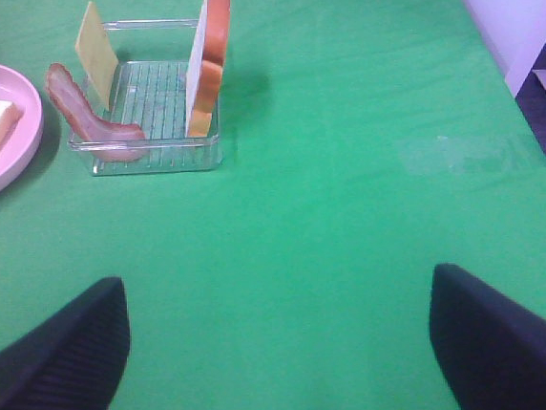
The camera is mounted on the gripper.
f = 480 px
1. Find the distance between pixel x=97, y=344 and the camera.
approx. 10.2 cm
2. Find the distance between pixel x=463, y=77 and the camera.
approx. 54.9 cm
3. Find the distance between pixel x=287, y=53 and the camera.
approx. 56.9 cm
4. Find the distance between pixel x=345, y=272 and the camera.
approx. 39.7 cm
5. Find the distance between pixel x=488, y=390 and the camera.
approx. 9.7 cm
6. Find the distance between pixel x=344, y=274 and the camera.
approx. 39.6 cm
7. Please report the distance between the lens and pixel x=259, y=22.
approx. 60.4 cm
